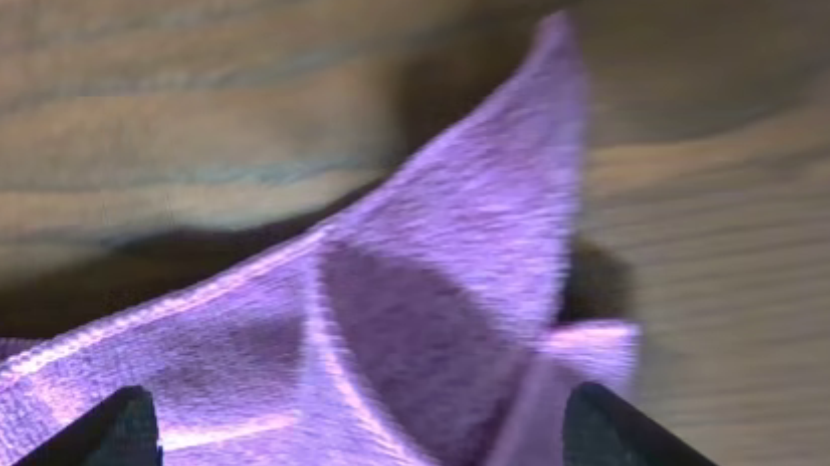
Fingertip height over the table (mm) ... 73
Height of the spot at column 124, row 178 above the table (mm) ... 0
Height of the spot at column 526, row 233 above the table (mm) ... 20
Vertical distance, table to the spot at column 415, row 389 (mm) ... 28
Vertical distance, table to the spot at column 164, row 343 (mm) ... 20
